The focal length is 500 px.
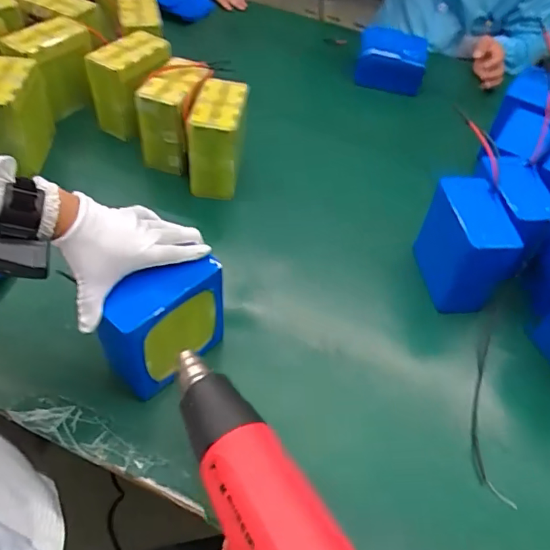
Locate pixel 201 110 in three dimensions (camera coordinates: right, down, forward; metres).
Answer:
(-0.116, -0.259, 0.783)

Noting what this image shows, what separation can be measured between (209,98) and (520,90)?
626 mm

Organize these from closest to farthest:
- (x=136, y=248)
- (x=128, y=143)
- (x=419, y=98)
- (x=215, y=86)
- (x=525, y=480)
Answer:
1. (x=136, y=248)
2. (x=525, y=480)
3. (x=215, y=86)
4. (x=128, y=143)
5. (x=419, y=98)

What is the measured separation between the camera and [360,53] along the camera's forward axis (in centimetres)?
113.4

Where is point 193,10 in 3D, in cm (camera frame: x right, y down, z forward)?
(-21.1, -68.5, 128.9)

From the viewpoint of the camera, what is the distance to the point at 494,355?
688 mm

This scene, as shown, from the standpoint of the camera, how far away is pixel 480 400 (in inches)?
25.30

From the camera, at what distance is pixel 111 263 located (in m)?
0.516

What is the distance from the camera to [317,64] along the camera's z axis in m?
1.276

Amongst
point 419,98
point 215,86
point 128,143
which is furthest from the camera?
point 419,98

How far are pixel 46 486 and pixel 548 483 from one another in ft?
2.004

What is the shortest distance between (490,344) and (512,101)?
46.4 centimetres

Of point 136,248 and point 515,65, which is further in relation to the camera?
point 515,65

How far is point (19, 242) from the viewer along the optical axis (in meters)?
0.466

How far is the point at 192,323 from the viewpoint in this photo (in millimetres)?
588

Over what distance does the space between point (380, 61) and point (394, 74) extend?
0.214 feet

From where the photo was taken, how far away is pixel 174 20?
3.948 feet

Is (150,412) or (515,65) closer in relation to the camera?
(150,412)

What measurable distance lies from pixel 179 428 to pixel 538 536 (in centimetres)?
42.1

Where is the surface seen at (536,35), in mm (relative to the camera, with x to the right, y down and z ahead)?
(661, -607, 1261)

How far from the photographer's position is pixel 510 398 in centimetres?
65.9

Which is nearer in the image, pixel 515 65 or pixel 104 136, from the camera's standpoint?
pixel 104 136

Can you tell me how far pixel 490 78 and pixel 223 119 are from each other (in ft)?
2.307
